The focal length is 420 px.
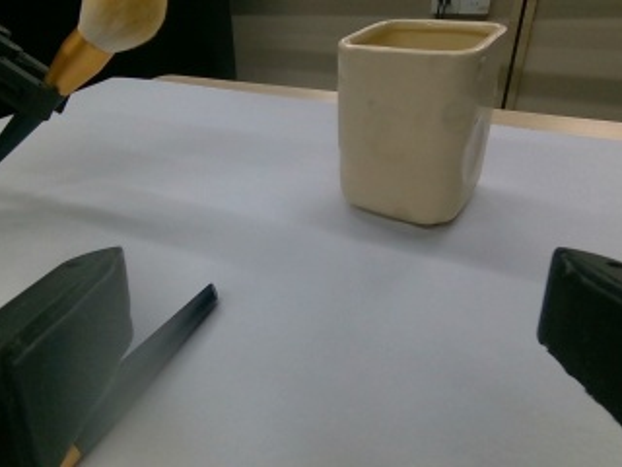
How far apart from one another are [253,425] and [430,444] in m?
0.069

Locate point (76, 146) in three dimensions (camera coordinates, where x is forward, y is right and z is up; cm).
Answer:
(42.3, -24.1, 8.9)

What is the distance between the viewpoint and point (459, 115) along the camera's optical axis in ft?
0.735

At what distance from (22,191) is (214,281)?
0.742 ft

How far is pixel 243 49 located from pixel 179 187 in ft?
5.064

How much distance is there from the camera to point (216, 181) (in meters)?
0.343

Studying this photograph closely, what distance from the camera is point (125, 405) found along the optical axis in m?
0.179

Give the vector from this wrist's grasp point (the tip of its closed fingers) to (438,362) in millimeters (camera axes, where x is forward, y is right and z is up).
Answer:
(78, 52, -51)

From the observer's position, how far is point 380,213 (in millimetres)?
283

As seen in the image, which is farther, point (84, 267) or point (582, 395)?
point (582, 395)

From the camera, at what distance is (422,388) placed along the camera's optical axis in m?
0.181

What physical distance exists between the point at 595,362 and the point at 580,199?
0.262 m

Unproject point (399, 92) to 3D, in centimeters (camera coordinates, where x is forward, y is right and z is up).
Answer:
(22.9, 4.7, 7.6)

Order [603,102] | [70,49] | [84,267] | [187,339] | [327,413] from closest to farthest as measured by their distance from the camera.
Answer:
[84,267] < [327,413] < [187,339] < [70,49] < [603,102]

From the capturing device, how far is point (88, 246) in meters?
0.279

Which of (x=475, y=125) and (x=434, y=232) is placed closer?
(x=475, y=125)

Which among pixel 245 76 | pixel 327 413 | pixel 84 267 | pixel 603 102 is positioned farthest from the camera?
pixel 245 76

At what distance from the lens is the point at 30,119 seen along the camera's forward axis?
276 millimetres

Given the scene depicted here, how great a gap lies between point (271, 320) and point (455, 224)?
0.451 feet

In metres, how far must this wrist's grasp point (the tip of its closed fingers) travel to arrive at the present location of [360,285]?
0.126

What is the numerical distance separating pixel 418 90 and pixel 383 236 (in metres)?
0.091

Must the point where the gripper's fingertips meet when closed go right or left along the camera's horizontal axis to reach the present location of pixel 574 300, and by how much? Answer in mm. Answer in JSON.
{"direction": "right", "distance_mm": 41}

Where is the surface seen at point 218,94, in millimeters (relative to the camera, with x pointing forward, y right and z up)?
(533, -118, 177)

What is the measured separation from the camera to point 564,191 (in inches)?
11.80

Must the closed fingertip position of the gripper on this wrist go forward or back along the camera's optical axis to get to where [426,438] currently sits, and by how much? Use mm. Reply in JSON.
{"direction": "forward", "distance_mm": 50}

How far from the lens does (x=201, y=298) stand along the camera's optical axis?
0.218 m

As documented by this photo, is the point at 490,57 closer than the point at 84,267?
No
